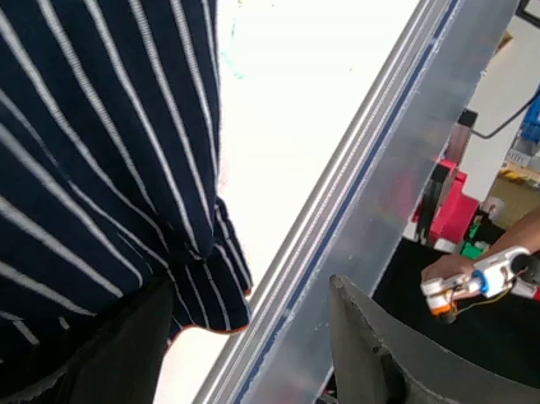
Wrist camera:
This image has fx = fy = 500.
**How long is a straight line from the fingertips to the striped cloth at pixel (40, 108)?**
8.6 cm in a straight line.

